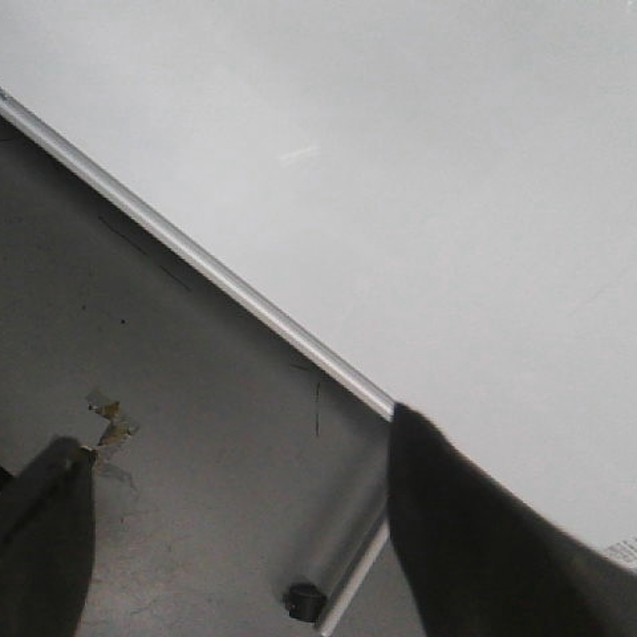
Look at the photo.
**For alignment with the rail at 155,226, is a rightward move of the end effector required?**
No.

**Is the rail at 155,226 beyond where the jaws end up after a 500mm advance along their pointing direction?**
No.

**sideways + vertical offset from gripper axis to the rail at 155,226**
Left by 58mm; down by 37mm.

